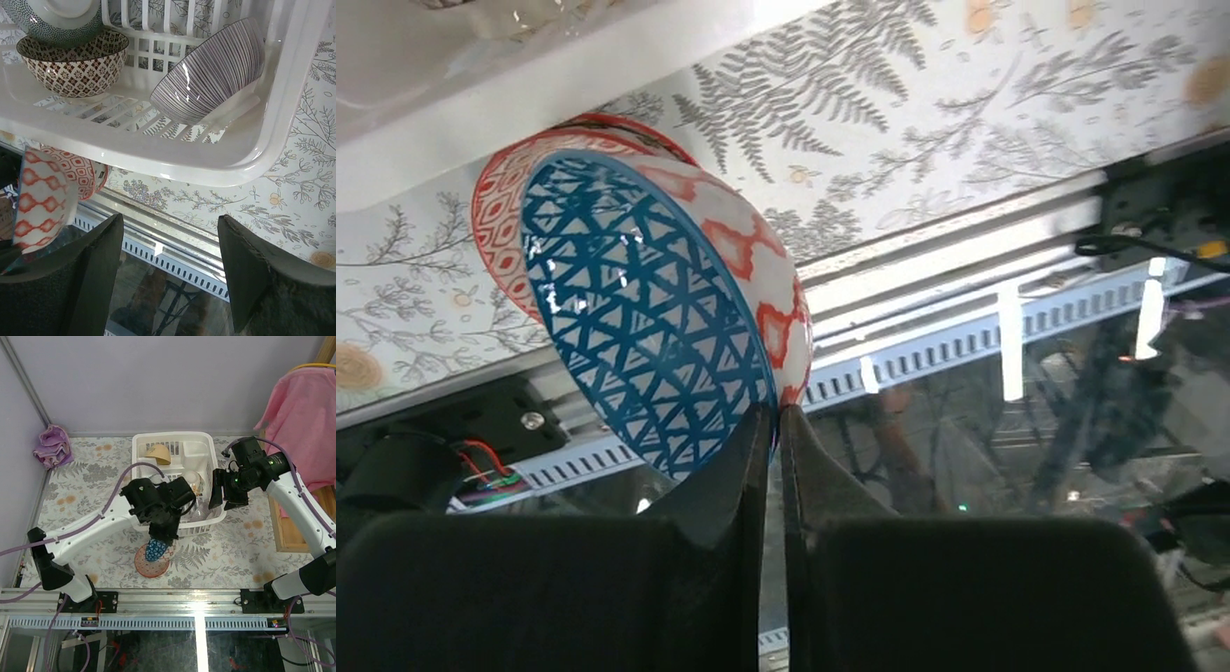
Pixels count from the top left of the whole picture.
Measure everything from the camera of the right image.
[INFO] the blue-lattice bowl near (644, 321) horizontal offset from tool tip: left: 4.8 cm
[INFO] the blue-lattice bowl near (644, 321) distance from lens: 20.0 cm
